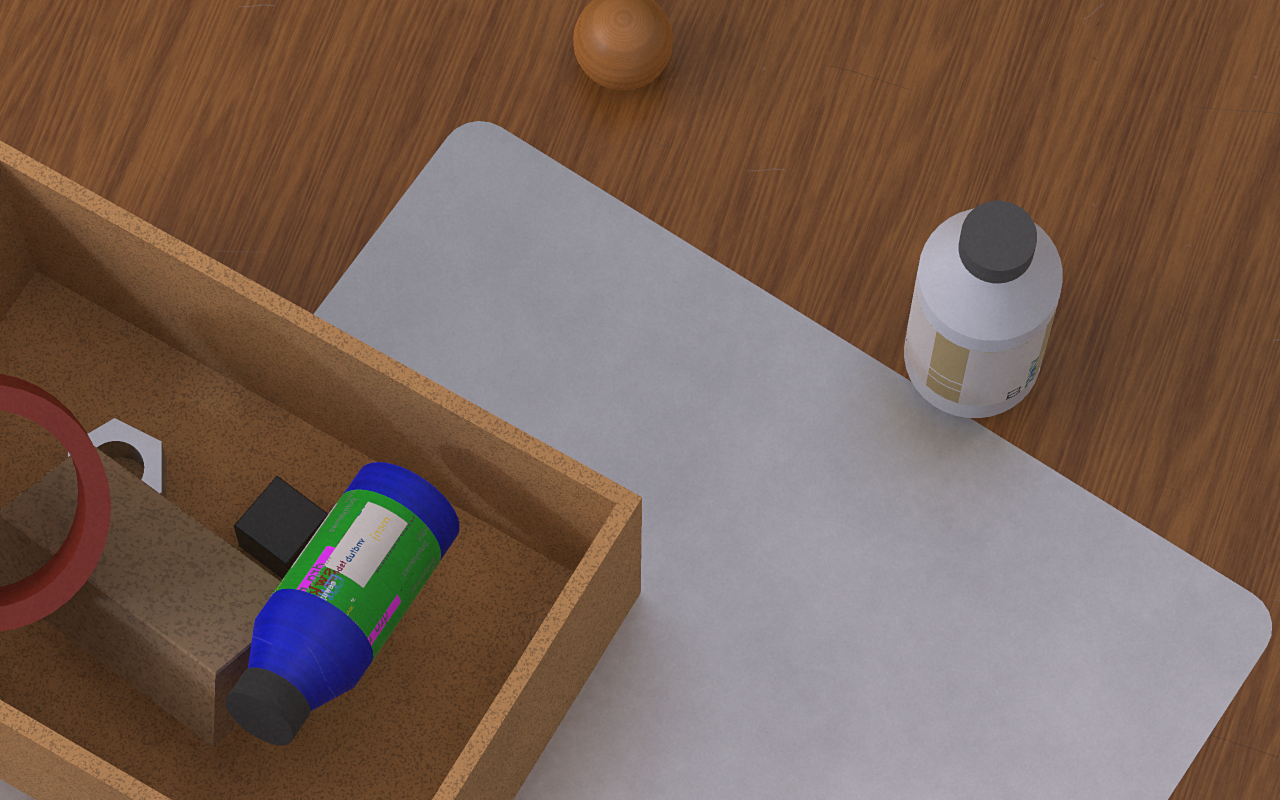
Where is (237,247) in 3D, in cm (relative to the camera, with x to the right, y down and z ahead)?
(-17.1, -6.5, 173.1)

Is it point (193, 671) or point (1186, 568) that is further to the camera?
point (1186, 568)

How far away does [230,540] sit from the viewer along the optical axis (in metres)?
1.681

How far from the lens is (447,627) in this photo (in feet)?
5.474

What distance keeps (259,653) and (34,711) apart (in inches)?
5.88

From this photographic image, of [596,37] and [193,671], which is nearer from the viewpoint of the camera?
[193,671]

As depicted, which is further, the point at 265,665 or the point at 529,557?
the point at 529,557

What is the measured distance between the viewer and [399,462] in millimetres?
1677

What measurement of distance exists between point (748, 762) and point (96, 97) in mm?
407

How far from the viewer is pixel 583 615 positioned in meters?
1.578

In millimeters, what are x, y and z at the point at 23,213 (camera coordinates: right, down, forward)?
(-252, -76, 1660)

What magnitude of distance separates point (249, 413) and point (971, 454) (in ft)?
0.992

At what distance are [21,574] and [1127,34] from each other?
0.533 metres

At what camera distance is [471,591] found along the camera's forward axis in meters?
1.674

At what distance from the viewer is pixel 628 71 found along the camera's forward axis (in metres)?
1.727

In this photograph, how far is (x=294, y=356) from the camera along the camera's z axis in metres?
1.627

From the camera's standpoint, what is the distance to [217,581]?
1598 millimetres
